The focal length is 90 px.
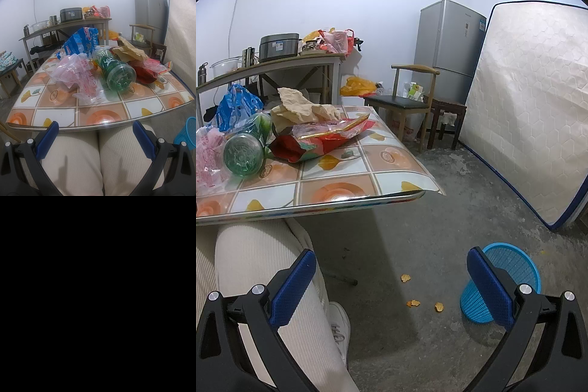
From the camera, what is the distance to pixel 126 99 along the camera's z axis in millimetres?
203

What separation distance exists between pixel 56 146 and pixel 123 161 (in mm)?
131

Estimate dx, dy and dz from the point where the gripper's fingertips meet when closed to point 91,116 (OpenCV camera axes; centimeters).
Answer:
(-1.0, 0.2, 4.6)

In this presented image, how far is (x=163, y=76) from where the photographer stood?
0.27 m

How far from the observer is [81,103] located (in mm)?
198

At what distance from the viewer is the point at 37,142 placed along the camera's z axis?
63 mm

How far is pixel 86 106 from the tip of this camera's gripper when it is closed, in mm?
67

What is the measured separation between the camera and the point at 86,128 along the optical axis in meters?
0.16

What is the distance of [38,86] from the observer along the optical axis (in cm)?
24.2

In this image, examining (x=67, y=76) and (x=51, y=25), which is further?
(x=51, y=25)

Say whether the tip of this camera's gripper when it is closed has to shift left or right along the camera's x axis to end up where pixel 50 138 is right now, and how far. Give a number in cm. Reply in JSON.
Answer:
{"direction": "left", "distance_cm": 4.6}

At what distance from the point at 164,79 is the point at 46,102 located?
36.9cm

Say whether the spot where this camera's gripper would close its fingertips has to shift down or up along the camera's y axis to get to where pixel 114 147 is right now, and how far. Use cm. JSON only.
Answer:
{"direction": "down", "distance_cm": 6.6}

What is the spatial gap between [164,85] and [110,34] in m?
2.07

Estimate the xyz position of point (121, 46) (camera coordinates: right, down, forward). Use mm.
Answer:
(76, -167, 262)

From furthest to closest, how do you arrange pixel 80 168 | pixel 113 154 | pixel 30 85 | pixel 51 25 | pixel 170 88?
pixel 51 25, pixel 30 85, pixel 170 88, pixel 113 154, pixel 80 168

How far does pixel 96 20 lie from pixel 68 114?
1046mm

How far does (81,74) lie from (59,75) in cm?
4.5

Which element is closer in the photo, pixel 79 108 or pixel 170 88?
pixel 79 108

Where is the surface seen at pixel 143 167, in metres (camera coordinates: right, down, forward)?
(0.082, 0.126, 0.116)

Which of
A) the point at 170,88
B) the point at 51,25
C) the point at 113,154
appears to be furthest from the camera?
the point at 51,25

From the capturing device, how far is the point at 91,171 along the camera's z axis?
0.15m

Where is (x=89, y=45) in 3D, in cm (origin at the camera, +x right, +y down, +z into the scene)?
(-2.6, -16.0, 25.3)

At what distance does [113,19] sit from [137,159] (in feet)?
8.26

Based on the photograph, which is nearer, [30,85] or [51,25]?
[30,85]

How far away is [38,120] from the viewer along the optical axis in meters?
0.16

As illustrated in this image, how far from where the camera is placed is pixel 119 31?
1.83 meters
